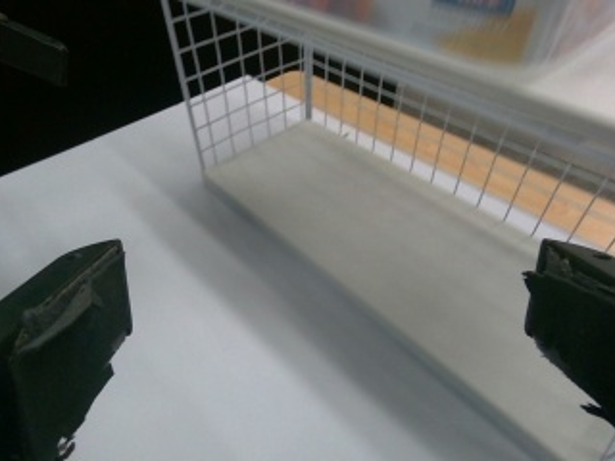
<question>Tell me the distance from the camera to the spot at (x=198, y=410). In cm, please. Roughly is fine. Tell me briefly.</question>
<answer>28 cm or so.</answer>
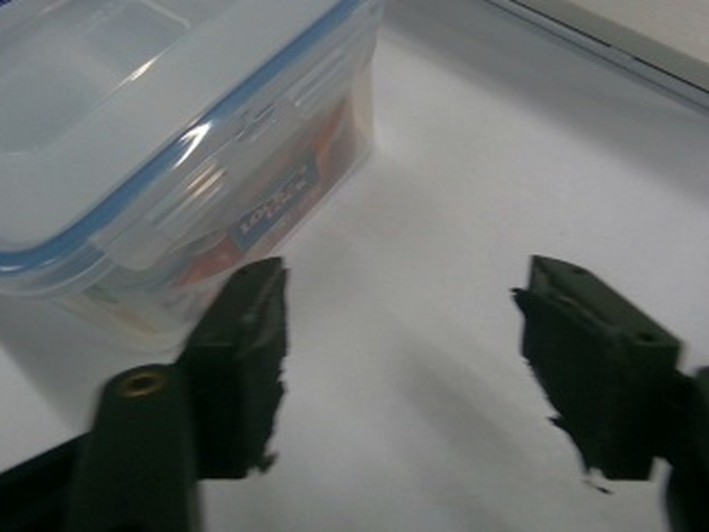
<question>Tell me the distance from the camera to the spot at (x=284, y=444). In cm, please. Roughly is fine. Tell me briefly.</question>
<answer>14 cm or so.</answer>
